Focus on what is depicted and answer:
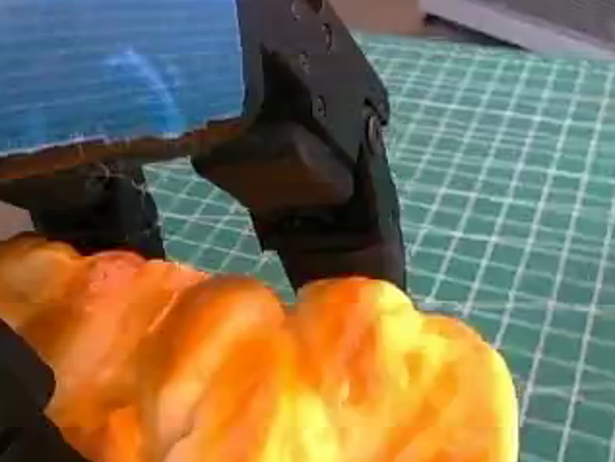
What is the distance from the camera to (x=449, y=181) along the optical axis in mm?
233

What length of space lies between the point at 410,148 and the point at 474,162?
0.068ft

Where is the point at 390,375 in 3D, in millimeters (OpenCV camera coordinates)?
(13, 22, 118)

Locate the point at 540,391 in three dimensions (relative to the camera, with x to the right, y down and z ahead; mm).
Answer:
(51, 35, 172)

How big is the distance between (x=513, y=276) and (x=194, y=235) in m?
0.09

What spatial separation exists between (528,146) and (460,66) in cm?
5.4

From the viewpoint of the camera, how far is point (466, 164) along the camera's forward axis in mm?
240

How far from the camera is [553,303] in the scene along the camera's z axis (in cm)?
19.3

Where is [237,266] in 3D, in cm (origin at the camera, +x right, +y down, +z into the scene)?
(-2.0, 1.0, 21.0)

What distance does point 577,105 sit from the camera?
10.25 inches

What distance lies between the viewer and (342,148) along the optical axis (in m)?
0.12

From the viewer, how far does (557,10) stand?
1441mm

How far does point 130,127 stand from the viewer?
0.07 m

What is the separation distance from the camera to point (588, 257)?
204 mm

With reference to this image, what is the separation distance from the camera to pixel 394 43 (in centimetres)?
30.4
